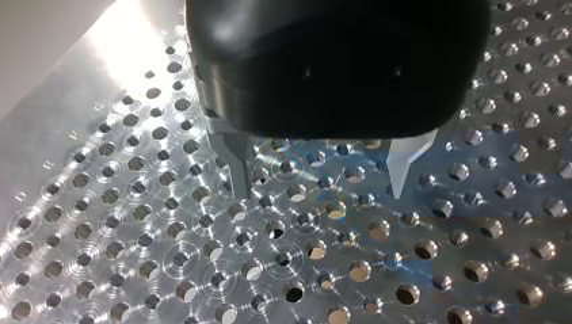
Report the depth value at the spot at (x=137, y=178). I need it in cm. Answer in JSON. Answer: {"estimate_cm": 20.5}
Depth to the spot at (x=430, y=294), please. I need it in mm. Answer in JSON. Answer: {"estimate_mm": 160}
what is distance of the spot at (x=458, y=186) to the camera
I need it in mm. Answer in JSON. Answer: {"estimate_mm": 181}
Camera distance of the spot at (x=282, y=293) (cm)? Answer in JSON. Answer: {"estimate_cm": 16.8}
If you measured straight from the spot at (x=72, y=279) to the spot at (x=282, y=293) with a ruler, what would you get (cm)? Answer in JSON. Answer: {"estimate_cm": 9.4}
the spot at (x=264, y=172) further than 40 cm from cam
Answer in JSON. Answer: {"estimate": false}
